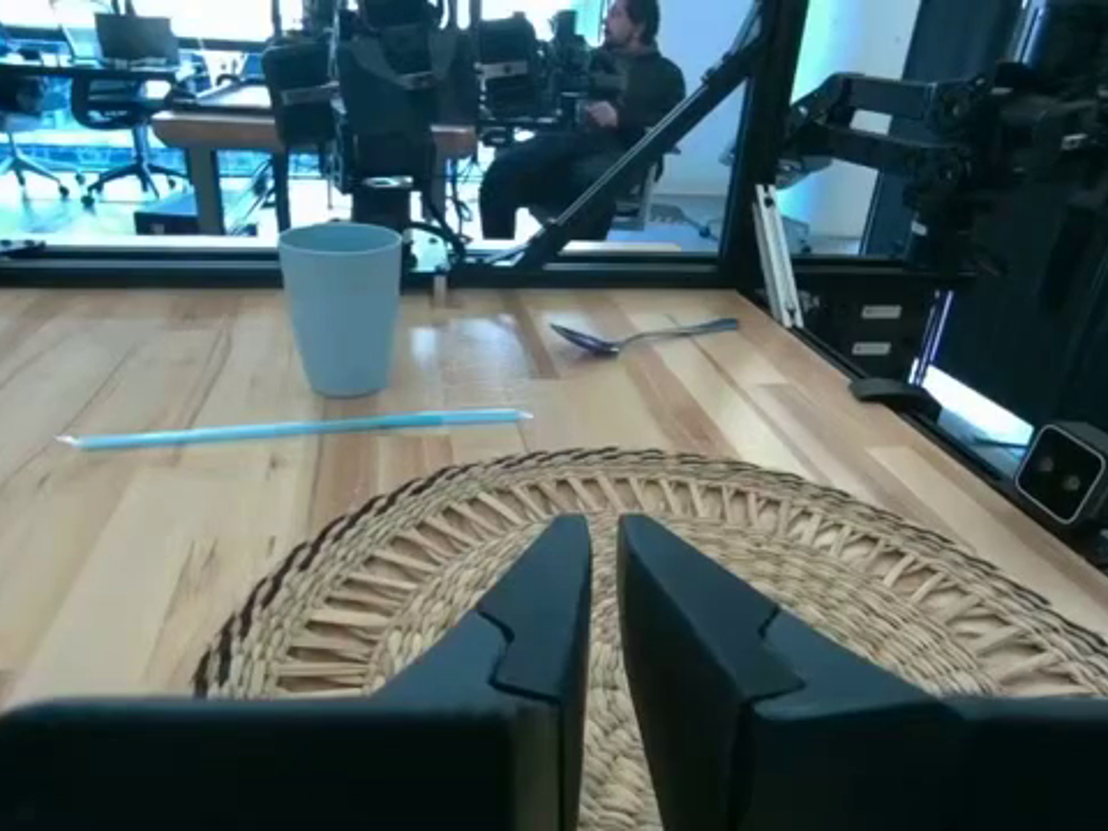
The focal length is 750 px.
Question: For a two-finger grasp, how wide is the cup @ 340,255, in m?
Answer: About 0.068 m.

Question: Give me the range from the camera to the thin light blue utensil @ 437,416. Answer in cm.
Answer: About 48.8 cm.

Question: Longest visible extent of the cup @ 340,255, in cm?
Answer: About 12.0 cm.

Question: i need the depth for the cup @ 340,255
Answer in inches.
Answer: About 17.9 in.

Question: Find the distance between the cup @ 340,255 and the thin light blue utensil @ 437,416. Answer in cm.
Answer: About 11.7 cm.

